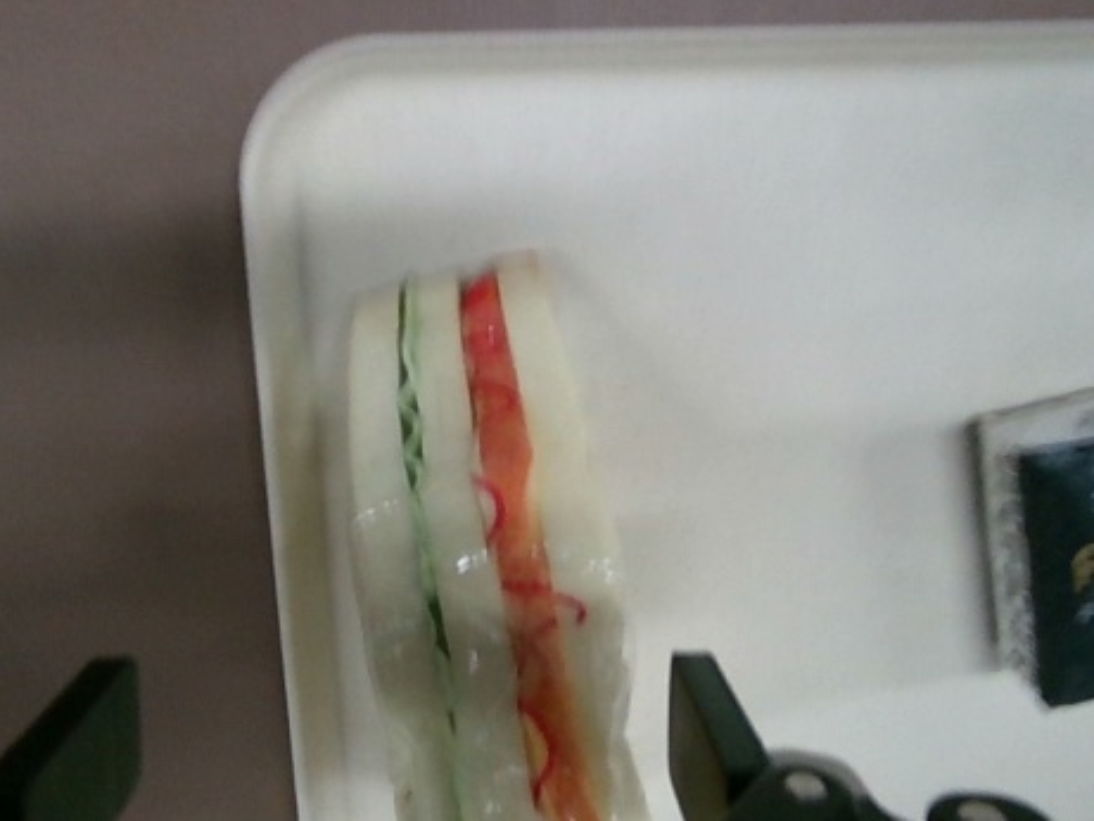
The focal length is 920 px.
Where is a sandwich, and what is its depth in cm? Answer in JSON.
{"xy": [480, 554], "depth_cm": 16.8}
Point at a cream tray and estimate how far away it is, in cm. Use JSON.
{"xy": [836, 198], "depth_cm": 23.7}
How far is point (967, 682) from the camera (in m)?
0.260
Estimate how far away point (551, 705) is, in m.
0.165
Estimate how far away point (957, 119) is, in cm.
23.6
